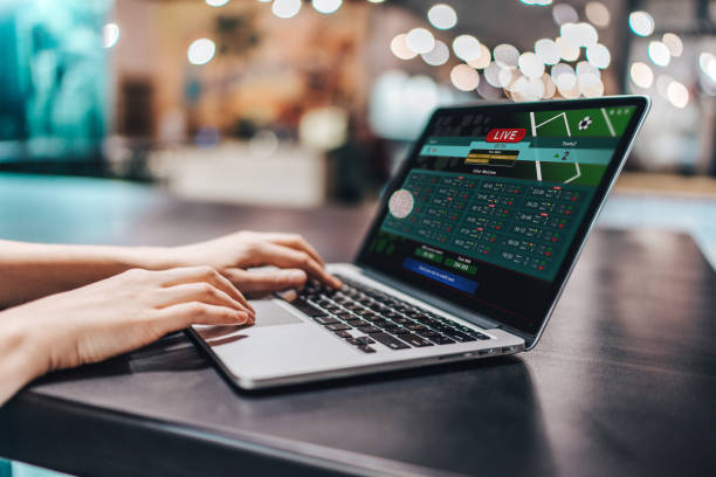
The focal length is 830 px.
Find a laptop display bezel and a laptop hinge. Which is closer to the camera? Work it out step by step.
Laptop display bezel: pixel (585, 222), depth ≈ 68.8 cm
Laptop hinge: pixel (445, 303), depth ≈ 78.1 cm
Compare the depths: 68.8 < 78.1
Closer to the camera: laptop display bezel
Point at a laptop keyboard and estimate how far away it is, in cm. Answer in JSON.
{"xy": [377, 318], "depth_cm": 72.2}
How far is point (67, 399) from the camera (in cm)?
57.6
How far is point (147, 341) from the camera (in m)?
0.649
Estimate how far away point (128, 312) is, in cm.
64.5
